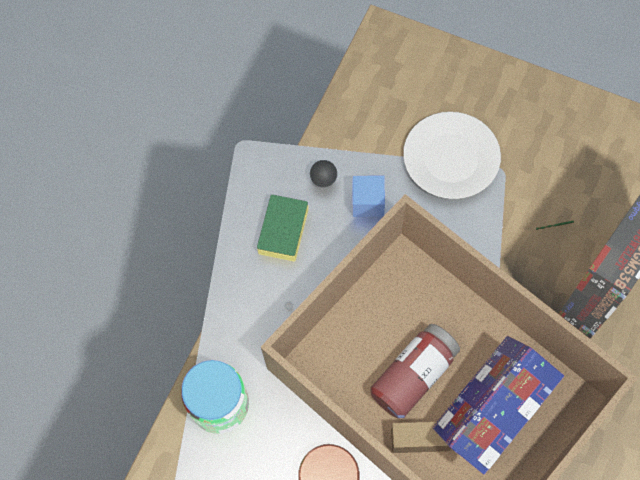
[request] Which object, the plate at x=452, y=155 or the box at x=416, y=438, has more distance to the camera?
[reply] The plate.
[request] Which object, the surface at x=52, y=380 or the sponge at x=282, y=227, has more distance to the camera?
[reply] The surface at x=52, y=380.
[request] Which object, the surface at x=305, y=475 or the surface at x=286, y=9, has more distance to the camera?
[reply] The surface at x=286, y=9.
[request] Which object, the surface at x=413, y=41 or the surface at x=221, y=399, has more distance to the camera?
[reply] The surface at x=413, y=41.
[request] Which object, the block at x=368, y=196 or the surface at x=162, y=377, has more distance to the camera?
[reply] The surface at x=162, y=377.
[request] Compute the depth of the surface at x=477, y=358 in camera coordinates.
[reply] 1.42 metres.
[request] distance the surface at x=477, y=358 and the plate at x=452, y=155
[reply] 0.33 metres.
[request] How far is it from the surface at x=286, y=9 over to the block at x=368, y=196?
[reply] 1.33 metres.
